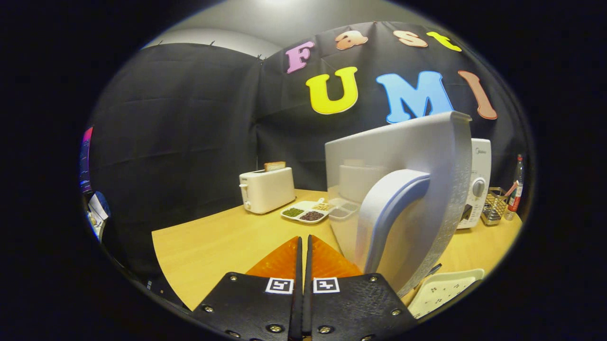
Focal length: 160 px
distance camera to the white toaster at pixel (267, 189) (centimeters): 52
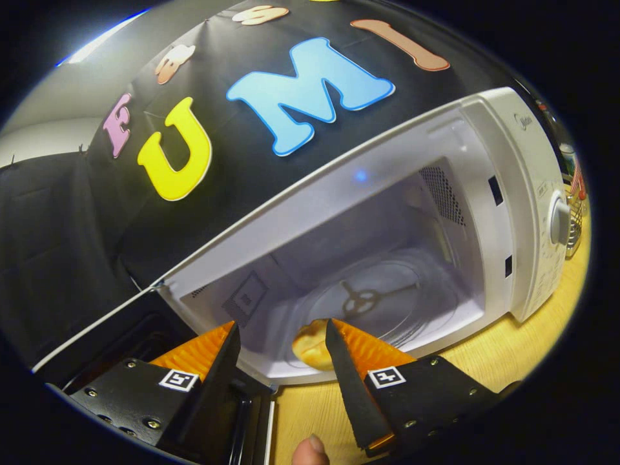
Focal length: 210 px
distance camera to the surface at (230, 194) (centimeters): 49
